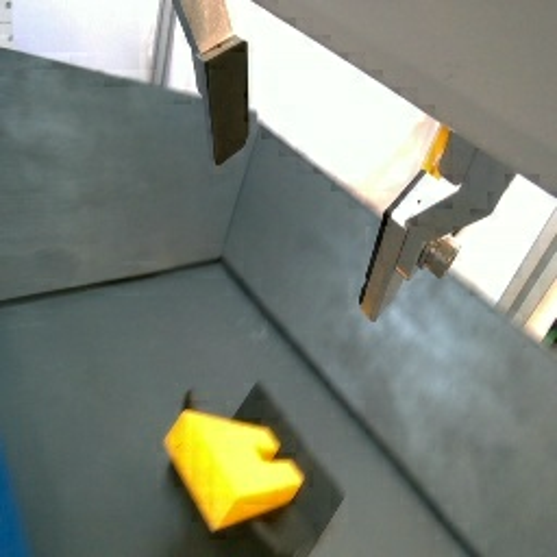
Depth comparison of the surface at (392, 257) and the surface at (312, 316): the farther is the surface at (312, 316).
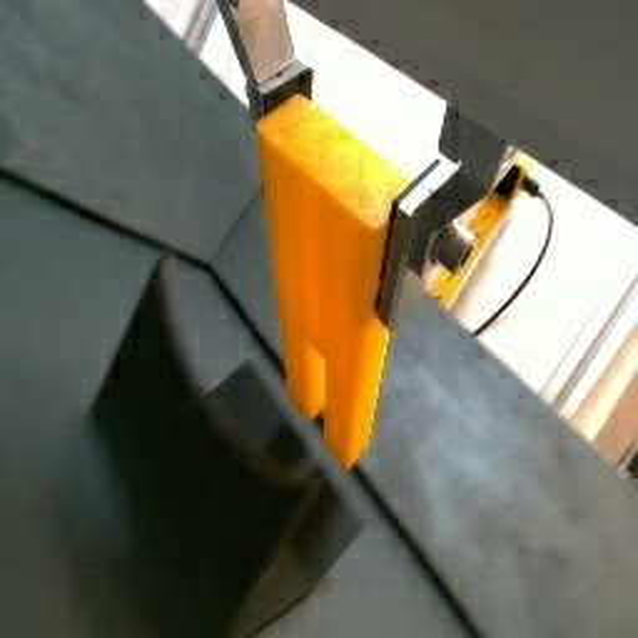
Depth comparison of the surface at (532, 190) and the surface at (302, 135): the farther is the surface at (532, 190).
